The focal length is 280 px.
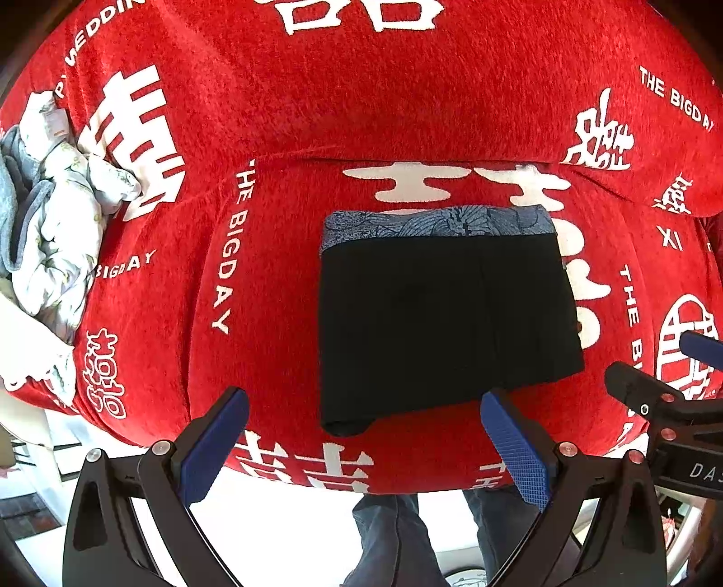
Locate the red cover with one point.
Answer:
(316, 112)

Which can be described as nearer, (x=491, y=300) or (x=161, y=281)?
(x=491, y=300)

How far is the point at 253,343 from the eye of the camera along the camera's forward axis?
0.33m

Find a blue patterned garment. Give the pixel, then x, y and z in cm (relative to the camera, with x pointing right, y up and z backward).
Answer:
(434, 222), at (6.9, 8.1, -25.9)

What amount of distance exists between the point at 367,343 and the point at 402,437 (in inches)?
4.86

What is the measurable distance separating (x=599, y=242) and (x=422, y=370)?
36.7 cm

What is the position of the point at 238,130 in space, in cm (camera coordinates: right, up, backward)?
(-20.6, 29.0, -36.2)

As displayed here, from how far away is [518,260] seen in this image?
0.809 ft

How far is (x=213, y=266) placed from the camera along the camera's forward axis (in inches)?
15.10

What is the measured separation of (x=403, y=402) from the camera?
0.730ft

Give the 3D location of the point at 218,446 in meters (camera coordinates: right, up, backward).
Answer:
(-0.053, -0.052, -0.083)

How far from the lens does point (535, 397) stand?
0.901 ft

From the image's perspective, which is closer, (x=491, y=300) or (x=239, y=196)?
(x=491, y=300)

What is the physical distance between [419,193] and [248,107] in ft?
0.97

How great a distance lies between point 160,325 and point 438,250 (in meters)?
0.42

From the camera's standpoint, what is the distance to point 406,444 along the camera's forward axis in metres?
0.27

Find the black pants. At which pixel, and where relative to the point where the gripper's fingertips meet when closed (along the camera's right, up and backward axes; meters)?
[443, 315], offset (0.071, 0.026, -0.112)

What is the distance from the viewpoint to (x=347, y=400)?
0.22m

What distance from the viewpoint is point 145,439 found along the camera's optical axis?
13.32 inches
